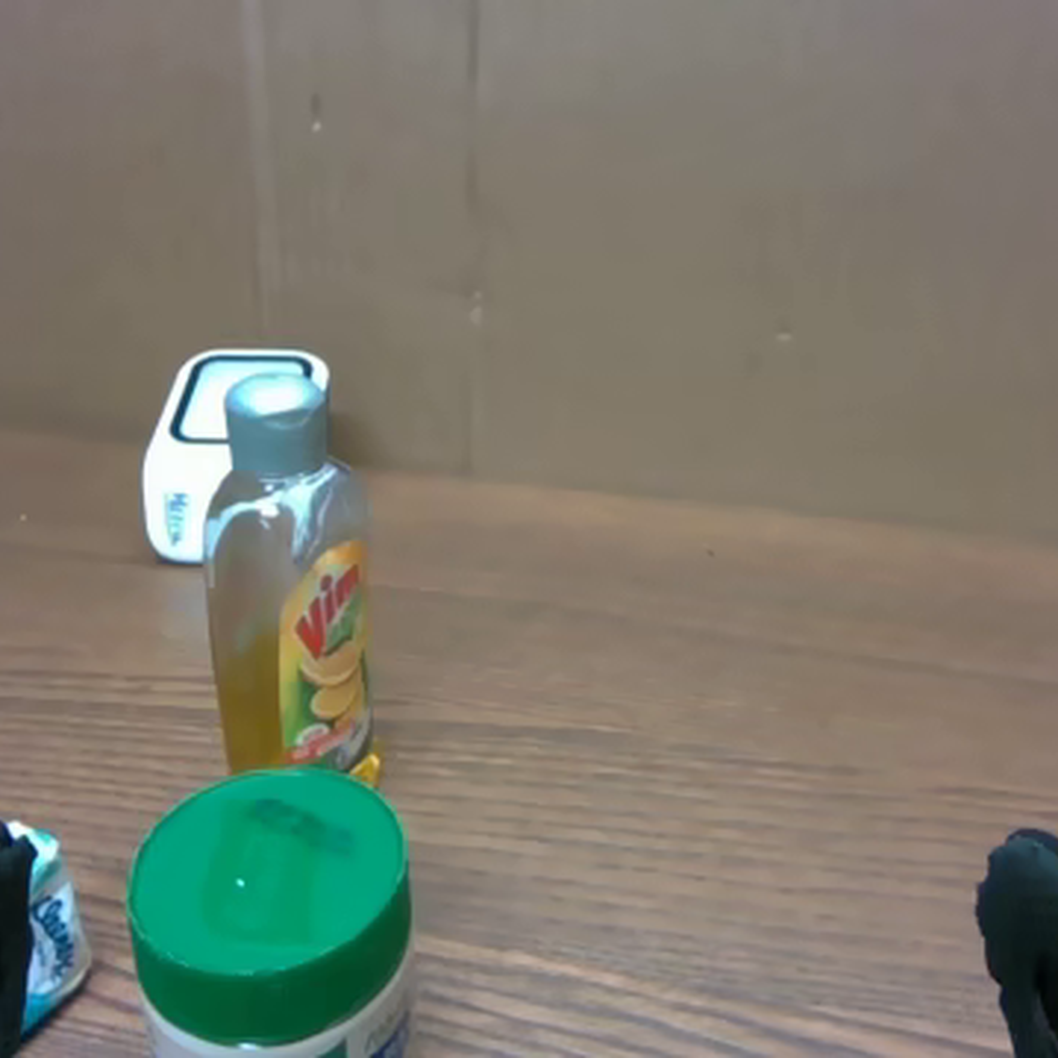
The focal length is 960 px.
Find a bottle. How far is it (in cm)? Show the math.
Pixel: (286, 518)
Opposite edges: (208, 583), (366, 577)
Size in pixels = √((366 - 208)² + (583 - 577)²) = 158 px
Physical size ≈ 5.1 cm
Depth = focal length × physical size / size in pixels = 960 × 5.1 / 158 = 31.0 cm
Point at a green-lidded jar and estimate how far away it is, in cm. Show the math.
Pixel: (265, 891)
Opposite edges: (130, 913), (409, 913)
Size in pixels = 409 - 130 = 279 px
Physical size ≈ 6.2 cm
Depth = focal length × physical size / size in pixels = 960 × 6.2 / 279 = 21.3 cm
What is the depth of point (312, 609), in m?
0.31
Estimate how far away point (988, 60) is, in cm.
50.1
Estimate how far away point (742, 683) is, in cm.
44.5
